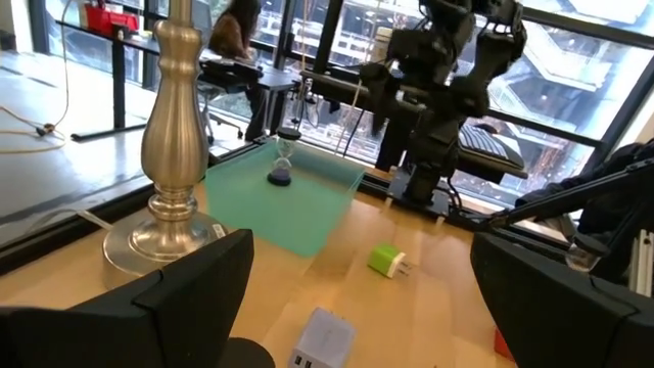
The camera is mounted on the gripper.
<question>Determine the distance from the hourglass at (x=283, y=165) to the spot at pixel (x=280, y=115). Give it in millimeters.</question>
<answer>1867 mm.</answer>
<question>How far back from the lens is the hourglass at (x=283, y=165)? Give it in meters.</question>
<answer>0.628 m.</answer>
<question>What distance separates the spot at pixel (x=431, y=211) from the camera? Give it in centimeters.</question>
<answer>64.5 cm.</answer>
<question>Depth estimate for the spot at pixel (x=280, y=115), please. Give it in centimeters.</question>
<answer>241.0 cm.</answer>
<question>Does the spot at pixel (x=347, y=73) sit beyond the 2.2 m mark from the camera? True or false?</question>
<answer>False.</answer>
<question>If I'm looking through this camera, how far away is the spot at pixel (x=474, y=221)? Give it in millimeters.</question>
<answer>645 mm.</answer>
